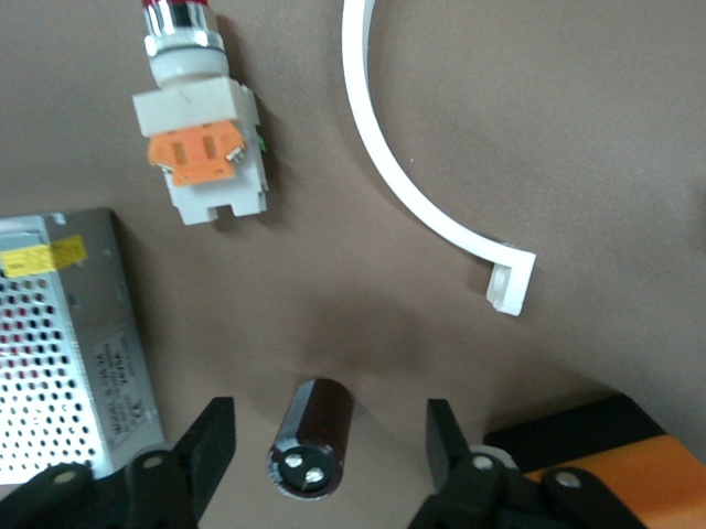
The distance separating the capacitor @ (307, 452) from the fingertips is 1.1 centimeters.
